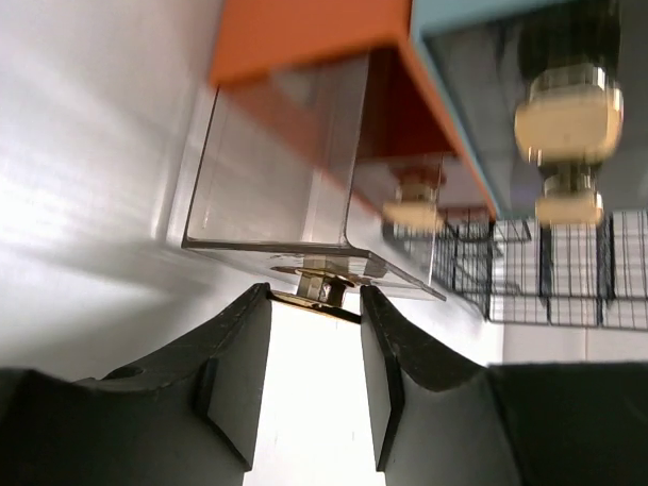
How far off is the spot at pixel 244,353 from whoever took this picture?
0.106 m
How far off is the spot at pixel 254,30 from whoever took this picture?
0.136 m
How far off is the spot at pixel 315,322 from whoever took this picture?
0.214 m
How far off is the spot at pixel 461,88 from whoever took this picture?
0.123 m
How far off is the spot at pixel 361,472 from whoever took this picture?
0.258 m
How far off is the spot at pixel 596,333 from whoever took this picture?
0.737 m
